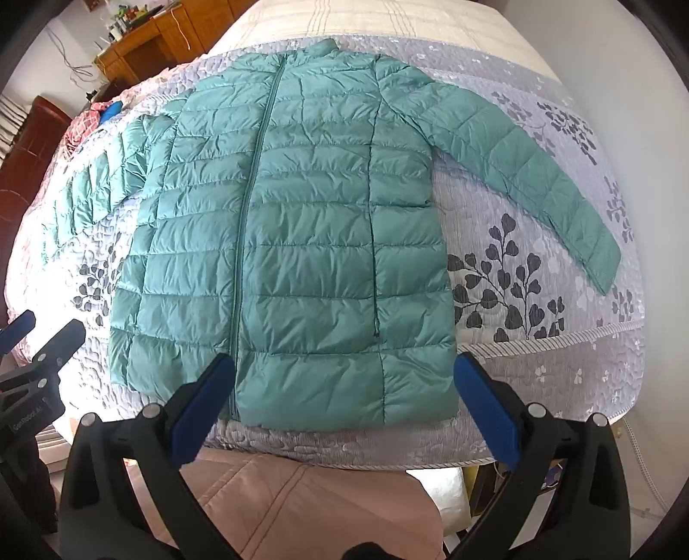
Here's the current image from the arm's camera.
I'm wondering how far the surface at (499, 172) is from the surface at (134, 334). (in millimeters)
Roughly 519 millimeters
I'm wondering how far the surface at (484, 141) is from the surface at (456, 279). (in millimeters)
Roughly 196 millimeters
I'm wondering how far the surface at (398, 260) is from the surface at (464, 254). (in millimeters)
Roughly 86 millimeters
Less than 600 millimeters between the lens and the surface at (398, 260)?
Yes
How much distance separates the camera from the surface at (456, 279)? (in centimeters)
Roughly 27.6 centimeters
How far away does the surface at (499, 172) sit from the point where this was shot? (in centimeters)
Roughly 28.4 centimeters
